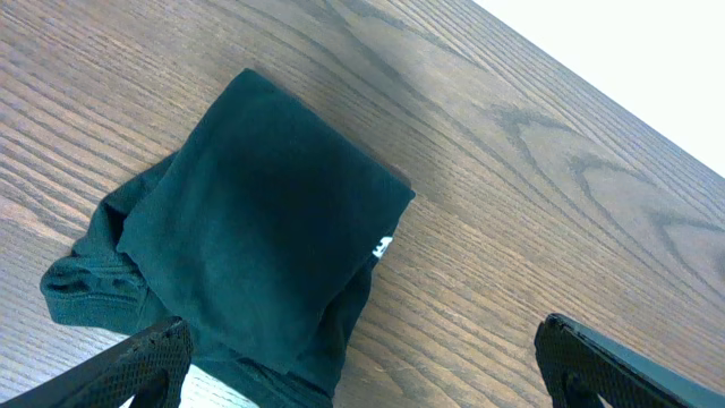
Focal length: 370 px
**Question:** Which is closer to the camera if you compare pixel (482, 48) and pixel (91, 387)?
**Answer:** Pixel (91, 387).

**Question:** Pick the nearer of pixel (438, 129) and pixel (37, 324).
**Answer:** Pixel (37, 324).

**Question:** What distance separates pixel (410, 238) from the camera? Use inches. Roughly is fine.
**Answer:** 12 in.

